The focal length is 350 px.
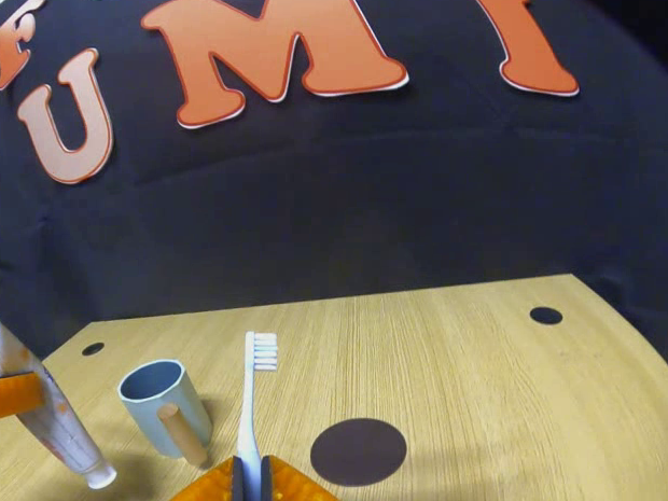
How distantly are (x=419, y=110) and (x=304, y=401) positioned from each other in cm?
47.9

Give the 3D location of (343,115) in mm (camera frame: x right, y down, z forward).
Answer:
(26, -232, 491)

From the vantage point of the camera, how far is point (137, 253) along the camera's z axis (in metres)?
0.638

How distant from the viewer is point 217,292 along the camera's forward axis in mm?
659

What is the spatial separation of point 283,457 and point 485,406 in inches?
8.74

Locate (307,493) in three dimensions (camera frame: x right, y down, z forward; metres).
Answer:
(-0.003, 0.097, 0.095)

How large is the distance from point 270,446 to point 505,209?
514 mm

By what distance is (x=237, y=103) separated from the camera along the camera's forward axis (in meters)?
0.497

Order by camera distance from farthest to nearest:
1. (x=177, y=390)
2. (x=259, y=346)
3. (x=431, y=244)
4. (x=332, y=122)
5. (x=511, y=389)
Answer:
1. (x=431, y=244)
2. (x=332, y=122)
3. (x=511, y=389)
4. (x=177, y=390)
5. (x=259, y=346)

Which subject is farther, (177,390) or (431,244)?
(431,244)

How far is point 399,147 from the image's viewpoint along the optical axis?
502 mm

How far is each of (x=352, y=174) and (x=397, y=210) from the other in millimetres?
94

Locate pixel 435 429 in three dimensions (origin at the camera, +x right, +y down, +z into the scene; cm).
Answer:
(11.4, 19.2, 29.5)

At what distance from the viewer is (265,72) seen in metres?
0.467

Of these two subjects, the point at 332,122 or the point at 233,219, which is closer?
the point at 332,122

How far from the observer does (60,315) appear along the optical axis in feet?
2.147

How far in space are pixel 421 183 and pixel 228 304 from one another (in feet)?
1.479

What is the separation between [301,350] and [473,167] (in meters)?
0.414

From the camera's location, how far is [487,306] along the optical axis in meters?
0.514

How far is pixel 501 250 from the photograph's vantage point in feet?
1.811

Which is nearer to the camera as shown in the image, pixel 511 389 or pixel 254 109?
pixel 511 389

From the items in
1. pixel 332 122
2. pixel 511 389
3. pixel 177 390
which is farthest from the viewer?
pixel 332 122

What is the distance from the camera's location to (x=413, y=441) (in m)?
0.285
